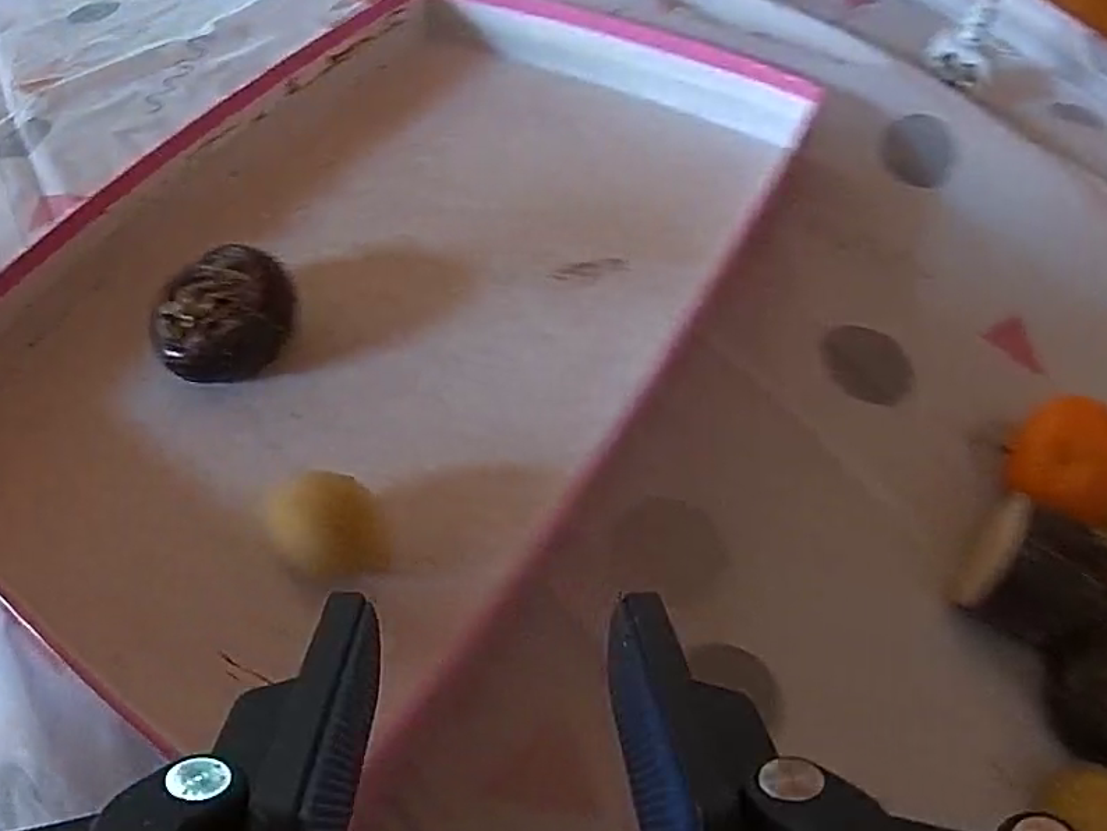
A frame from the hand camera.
If the image is given a quarter turn clockwise, would the dark round fruit seen at (227, 311) end up below or above the orange seen at (1071, 456)?
=> above
Is the arm more likely to bump nearby things while moving the dark round fruit seen at (227, 311) than while moving the pink tray seen at (506, 197)?
=> no
Which side edge, left or right, would the dark round fruit seen at (227, 311) leave the frame through if it took the longest horizontal path out?
=> right
Is a small cleared corner of the counter enough for the dark round fruit seen at (227, 311) if it's enough for the pink tray seen at (506, 197)?
=> yes
